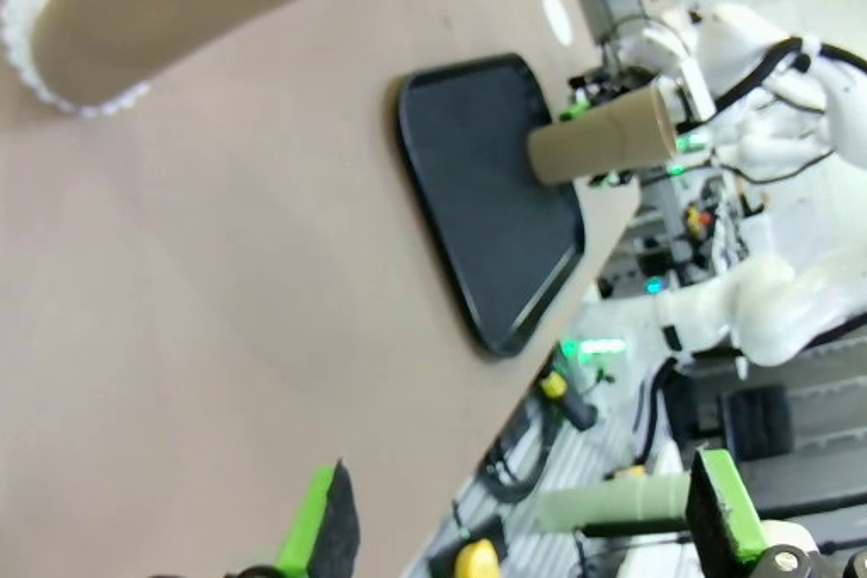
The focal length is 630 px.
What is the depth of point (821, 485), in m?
3.29
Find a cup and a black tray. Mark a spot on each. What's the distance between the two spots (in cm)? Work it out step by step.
Cup: pixel (627, 133), depth ≈ 63.8 cm
Black tray: pixel (506, 231), depth ≈ 61.4 cm
Gap across the image ≈ 16.8 cm
Depth gap = 63.8 − 61.4 = 2.4 cm
Distance = √(gap across the image² + depth gap²) = √(16.8² + 2.4²) = 17.0 cm
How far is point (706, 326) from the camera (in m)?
0.99
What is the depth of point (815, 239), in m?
2.38
